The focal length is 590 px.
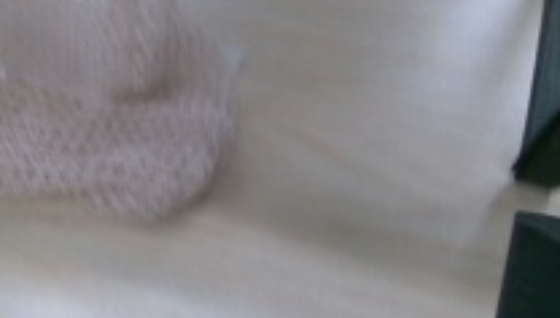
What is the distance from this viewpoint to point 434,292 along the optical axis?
20.3 cm

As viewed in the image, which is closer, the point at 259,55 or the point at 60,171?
the point at 60,171

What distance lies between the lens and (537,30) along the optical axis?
301 mm

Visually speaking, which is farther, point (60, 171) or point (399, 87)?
point (399, 87)

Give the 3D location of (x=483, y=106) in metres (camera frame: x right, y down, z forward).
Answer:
(0.083, -0.021, 0.263)

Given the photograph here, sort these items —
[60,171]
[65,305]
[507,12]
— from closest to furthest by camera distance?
[65,305] → [60,171] → [507,12]

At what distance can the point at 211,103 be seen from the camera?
0.235 meters

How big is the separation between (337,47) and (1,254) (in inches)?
6.82

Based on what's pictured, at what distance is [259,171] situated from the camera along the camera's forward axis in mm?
229

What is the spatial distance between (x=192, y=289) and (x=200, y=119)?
6.8cm

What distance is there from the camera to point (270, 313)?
0.625ft

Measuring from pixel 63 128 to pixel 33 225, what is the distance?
1.66 inches

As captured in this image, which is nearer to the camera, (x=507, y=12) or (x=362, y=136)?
(x=362, y=136)

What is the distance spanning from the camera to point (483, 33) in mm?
296

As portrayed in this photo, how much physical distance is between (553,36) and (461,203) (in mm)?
115

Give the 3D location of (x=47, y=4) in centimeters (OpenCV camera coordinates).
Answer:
(-9.0, -6.0, 21.9)

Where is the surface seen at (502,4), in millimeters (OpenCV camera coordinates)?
(106, -75, 313)

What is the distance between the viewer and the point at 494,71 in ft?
0.916

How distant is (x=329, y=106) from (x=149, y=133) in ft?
0.258

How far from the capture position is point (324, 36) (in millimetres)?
285

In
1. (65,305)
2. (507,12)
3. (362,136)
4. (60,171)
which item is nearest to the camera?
(65,305)

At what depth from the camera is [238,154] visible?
0.764 ft

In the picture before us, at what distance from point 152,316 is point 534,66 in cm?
20.3
